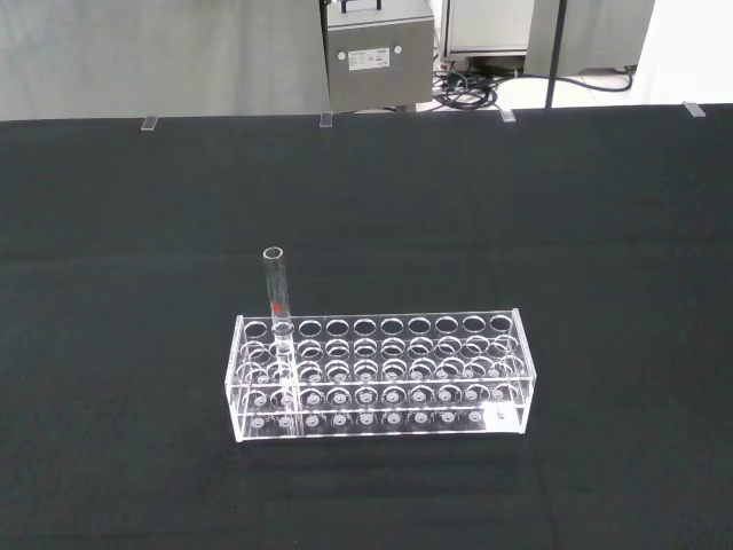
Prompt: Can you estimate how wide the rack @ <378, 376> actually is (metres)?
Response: 0.103

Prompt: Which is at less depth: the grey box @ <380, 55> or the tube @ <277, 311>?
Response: tube

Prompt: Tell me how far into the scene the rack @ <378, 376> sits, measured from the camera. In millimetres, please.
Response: 604

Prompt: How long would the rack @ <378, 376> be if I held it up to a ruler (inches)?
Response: 9.9

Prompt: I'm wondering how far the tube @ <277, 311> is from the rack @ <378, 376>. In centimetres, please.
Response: 10.4

